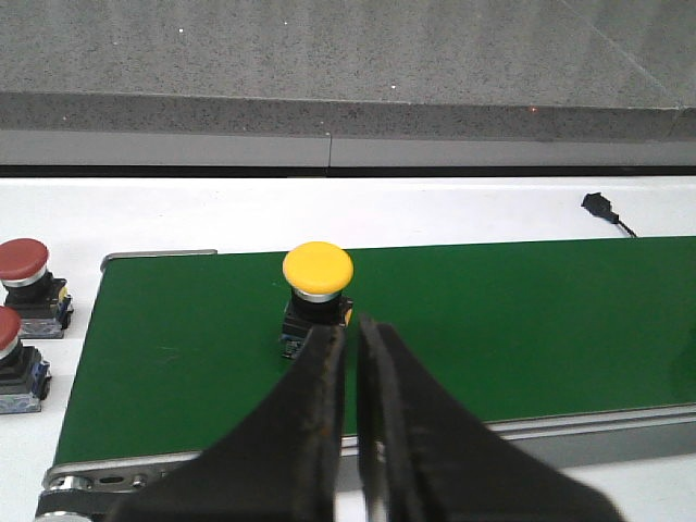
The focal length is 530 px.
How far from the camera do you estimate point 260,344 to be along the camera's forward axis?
13.19 inches

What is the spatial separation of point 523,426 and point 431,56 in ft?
1.451

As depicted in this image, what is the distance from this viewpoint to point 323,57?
592mm

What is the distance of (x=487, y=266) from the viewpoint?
1.326ft

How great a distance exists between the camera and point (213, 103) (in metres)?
0.507

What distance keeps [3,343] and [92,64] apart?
1.041 ft

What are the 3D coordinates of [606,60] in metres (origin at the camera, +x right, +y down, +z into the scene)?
(0.314, -0.215, 0.656)

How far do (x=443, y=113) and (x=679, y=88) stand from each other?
0.964 feet

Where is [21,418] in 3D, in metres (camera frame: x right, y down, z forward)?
(-0.216, 0.119, 0.354)

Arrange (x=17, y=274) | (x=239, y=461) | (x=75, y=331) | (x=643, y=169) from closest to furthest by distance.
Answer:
(x=239, y=461), (x=17, y=274), (x=75, y=331), (x=643, y=169)

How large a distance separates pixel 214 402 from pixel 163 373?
37 mm

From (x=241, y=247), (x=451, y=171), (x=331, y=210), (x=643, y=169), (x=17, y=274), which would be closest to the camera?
(x=17, y=274)

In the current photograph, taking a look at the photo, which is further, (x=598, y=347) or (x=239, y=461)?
(x=598, y=347)

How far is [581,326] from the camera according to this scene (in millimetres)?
368

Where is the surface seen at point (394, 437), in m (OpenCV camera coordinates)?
(0.006, 0.027, 0.073)

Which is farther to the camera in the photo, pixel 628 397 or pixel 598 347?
pixel 598 347

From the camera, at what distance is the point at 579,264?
0.415 metres

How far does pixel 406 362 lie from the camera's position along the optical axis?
0.314 feet

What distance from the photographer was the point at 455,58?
2.041 feet

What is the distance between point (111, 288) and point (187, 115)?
21.7 cm

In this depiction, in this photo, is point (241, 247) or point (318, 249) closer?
point (318, 249)

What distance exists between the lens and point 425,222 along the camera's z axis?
0.542 metres

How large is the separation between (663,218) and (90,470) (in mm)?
580
